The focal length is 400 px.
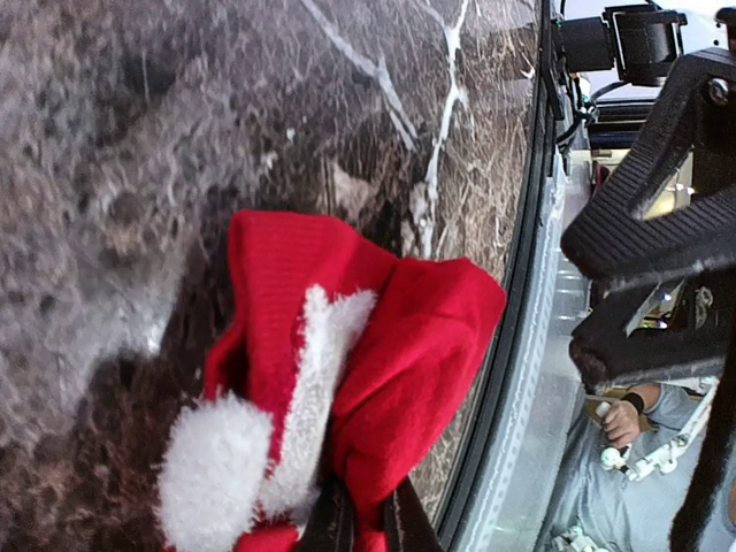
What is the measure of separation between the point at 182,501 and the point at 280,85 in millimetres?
86

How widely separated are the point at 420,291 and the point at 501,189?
138 millimetres

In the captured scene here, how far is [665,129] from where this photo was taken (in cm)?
7.0

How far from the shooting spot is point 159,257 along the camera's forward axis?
0.060 meters

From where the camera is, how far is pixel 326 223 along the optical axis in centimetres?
7.8

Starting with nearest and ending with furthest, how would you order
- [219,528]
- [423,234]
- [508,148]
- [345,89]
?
[219,528], [345,89], [423,234], [508,148]

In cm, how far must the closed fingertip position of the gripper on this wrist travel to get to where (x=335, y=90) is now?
9.9

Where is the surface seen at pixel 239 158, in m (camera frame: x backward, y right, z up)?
(-0.072, -0.023, 0.023)

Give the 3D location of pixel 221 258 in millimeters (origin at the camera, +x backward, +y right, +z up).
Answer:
(-70, -25, 4)

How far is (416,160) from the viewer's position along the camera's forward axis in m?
0.125

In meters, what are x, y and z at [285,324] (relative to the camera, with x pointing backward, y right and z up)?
(-0.070, -0.013, -0.009)

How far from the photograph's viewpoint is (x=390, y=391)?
0.079 meters

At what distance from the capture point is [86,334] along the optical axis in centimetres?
5.0

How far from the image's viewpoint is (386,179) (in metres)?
0.112

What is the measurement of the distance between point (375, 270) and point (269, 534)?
0.062 metres

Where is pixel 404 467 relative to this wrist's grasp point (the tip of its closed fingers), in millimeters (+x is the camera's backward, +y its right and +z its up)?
(15, 7, 13)

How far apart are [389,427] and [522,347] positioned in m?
0.192

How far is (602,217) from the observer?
71 millimetres

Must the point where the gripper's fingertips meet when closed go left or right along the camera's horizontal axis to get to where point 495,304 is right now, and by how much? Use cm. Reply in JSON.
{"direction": "right", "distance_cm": 3.0}

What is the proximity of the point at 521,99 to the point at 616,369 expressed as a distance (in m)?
0.224

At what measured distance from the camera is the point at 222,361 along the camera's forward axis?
0.065 meters

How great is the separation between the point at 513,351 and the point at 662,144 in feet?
0.591

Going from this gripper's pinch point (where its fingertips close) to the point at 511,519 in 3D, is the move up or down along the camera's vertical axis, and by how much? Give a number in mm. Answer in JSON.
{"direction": "down", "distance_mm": 160}

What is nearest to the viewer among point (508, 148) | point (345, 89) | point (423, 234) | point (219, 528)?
point (219, 528)

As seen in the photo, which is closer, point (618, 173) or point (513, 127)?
point (618, 173)

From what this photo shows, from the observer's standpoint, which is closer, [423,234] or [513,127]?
[423,234]

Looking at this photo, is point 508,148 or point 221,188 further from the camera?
point 508,148
